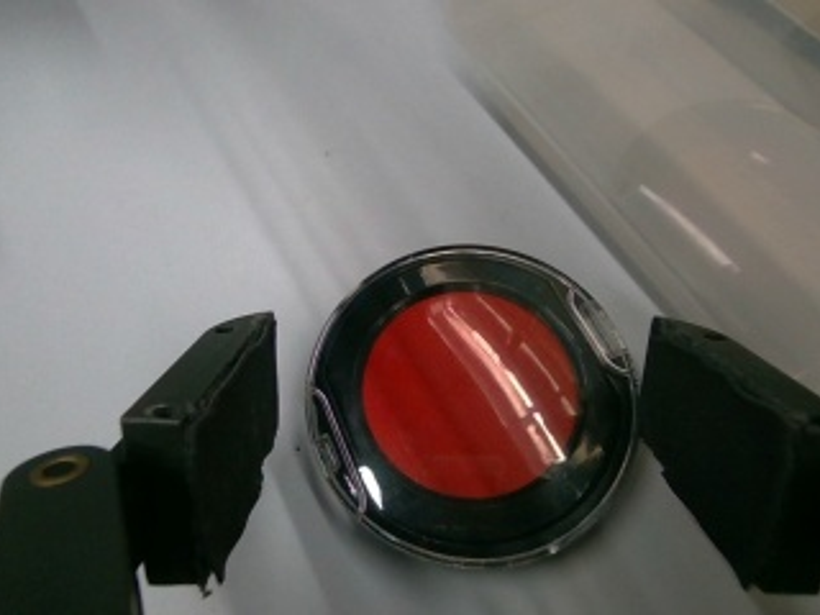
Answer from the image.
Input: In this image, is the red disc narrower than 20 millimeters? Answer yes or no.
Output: No.
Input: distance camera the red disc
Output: About 107 millimeters.
